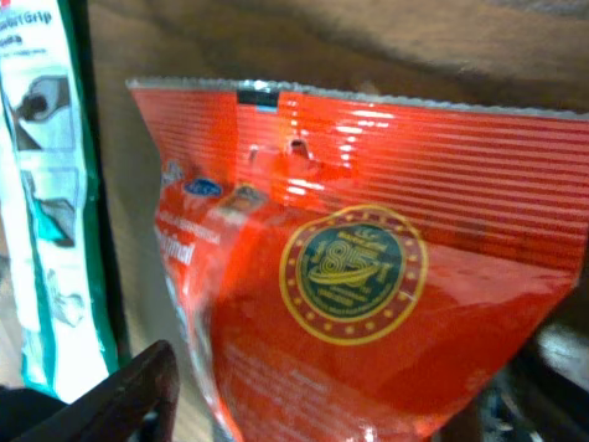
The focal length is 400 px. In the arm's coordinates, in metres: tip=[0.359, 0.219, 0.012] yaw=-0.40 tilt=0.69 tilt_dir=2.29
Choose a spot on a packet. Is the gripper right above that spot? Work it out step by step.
Packet: at (372, 217)
Where the gripper would land: (314, 369)
Error right in the picture ≈ 0.006 m
Error up in the picture ≈ 0.035 m
Picture right, in the arm's axes = (cos(yaw), sin(yaw)) = (cos(-0.40), sin(-0.40)) = (0.921, -0.389)
Picture up, in the arm's axes = (-sin(yaw), cos(yaw)) = (0.389, 0.921)
Move = error right · picture right + error up · picture up = 0.006 · (0.921, -0.389) + 0.035 · (0.389, 0.921) = (0.019, 0.030) m
Target = tip + move = (0.359, 0.219) + (0.019, 0.030) = (0.378, 0.249) m
Distance to move = √(0.019² + 0.030²) = 0.036 m
Lined up (within 0.02 m)? 0.036 ≥ 0.02, so no
